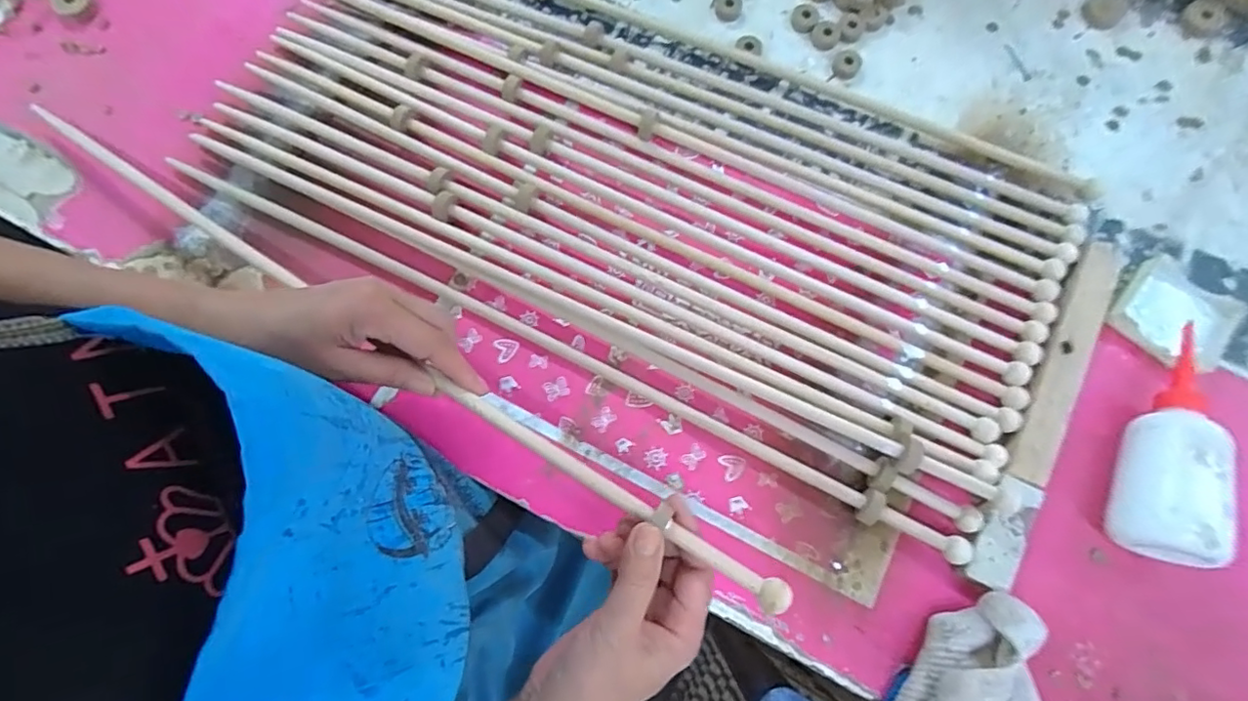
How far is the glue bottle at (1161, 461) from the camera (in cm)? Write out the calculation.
Edge pixels: (1186, 323), (1184, 566)
Actual size: about 17.6 cm
Size in the image = sqrt((1186 - 1184)^2 + (566 - 323)^2) = 243 px
Focal length: about 550 px
Distance from the camera = focal length * actual size / size in the image = 550 * 17.6 / 243 = 39.8 cm
